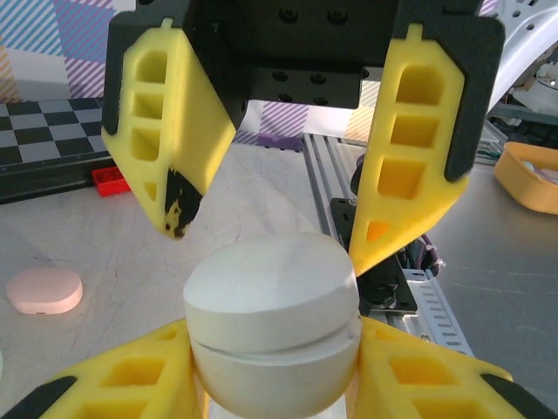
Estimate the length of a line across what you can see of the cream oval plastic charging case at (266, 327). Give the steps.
Real size ≈ 3.6 cm
Opposite edges: (189, 333), (360, 320)
Size in the image = √((360 - 189)² + (333 - 320)²) = 171 px
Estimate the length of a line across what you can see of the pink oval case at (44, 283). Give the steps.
Real size ≈ 4.3 cm
Opposite edges: (44, 267), (44, 313)
Size in the image = 313 - 267 = 46 px
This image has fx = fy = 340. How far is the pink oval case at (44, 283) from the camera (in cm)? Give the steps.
Distance from the camera = focal length × real size / size in the image = 340 × 4.3 / 46 = 31.8 cm
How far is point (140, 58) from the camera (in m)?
0.10
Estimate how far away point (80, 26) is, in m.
0.55
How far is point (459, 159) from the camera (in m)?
0.08
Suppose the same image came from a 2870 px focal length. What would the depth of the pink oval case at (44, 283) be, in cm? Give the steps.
Distance from the camera = focal length × real size / size in the image = 2870 × 4.3 / 46 = 268.3 cm
